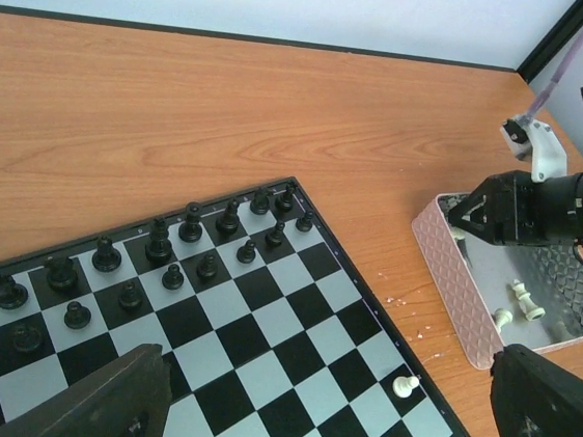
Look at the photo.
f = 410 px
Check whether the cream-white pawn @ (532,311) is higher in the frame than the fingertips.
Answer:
Yep
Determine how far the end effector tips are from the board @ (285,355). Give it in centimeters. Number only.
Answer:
22.4
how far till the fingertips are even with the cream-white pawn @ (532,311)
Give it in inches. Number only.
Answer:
10.8
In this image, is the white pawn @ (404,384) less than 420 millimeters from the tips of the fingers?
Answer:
Yep
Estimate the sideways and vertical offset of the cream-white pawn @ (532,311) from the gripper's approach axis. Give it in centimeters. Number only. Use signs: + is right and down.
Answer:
+21.2, +18.8
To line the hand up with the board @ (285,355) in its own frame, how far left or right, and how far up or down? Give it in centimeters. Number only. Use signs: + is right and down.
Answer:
-3.3, +14.7
